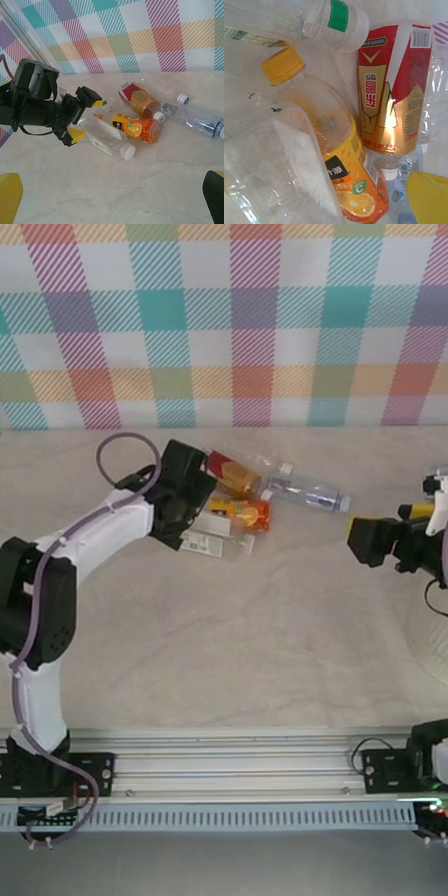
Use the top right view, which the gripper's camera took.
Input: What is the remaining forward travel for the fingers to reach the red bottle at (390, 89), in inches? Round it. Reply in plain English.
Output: The remaining forward travel before the fingers are even with the red bottle at (390, 89) is 4 in.
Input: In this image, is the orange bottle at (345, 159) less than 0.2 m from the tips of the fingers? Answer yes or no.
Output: yes
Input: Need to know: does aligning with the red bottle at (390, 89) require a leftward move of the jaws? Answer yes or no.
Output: no
